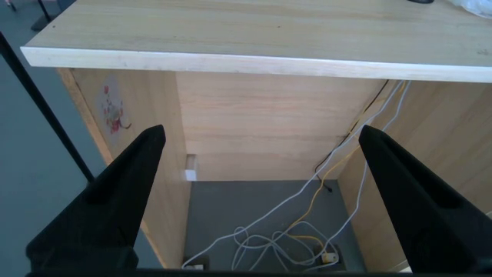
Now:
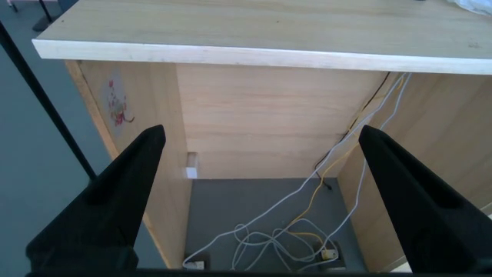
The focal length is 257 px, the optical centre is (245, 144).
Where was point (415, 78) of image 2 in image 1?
[416, 83]
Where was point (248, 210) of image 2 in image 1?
[248, 213]
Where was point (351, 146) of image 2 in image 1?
[352, 149]
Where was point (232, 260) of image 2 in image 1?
[232, 263]
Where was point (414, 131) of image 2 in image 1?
[416, 134]
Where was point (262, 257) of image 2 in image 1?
[262, 260]
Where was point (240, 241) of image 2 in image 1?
[239, 245]
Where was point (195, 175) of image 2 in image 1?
[194, 178]
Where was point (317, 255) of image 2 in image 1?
[318, 259]
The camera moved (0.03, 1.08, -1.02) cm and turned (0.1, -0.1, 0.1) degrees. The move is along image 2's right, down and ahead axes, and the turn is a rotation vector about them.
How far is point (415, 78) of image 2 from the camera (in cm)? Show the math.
Match in image 1: (416, 83)
Lens distortion: small
Without the rotation = (416, 83) rotated by (-0.1, 0.1, -0.1) degrees = (416, 83)
Shift in y = 83 - 78 = 5 px, too small to triangulate
Depth: about 80.7 cm
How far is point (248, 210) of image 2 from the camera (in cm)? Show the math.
Match in image 1: (248, 213)
Lens distortion: small
Without the rotation = (248, 213) rotated by (-0.1, 0.1, -0.1) degrees = (249, 213)
Shift in y = 213 - 210 = 3 px, too small to triangulate
Depth: about 118.5 cm
